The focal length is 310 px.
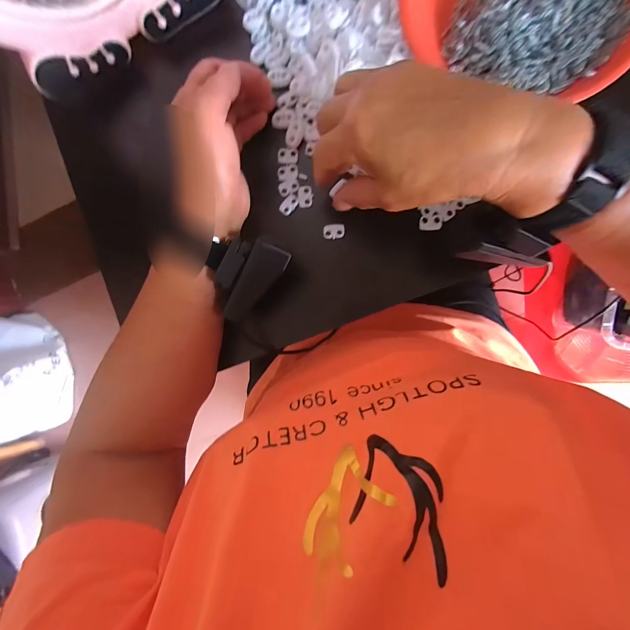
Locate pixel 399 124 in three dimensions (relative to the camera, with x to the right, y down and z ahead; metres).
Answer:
(0.046, -0.104, 0.169)

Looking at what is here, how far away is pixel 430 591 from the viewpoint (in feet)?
0.436

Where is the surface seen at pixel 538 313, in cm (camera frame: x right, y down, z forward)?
(40.0, -0.3, 55.3)

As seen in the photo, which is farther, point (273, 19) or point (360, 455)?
point (273, 19)

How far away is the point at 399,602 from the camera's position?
0.128 m

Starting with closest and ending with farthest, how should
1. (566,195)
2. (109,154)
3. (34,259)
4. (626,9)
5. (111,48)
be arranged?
1. (566,195)
2. (626,9)
3. (111,48)
4. (109,154)
5. (34,259)

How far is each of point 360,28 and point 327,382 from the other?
0.299m

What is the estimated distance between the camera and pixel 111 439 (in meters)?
0.225

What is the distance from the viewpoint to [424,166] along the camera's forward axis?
173 mm

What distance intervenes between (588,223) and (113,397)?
0.331 meters

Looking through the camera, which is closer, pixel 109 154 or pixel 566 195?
pixel 566 195

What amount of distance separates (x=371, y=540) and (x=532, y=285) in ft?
1.964

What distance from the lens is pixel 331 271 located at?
1.004 feet

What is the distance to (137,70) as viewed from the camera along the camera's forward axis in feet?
1.008

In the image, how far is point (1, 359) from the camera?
102.2cm

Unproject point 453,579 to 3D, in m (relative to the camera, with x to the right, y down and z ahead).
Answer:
(0.061, 0.116, 0.136)

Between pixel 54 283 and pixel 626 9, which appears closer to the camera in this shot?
pixel 626 9

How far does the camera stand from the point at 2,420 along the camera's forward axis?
3.257 feet

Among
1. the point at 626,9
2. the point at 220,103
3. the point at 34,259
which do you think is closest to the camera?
the point at 220,103

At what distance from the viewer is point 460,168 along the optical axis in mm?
169

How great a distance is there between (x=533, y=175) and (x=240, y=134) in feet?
0.770

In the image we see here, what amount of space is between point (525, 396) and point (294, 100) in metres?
0.306

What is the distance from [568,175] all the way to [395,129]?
0.093 meters
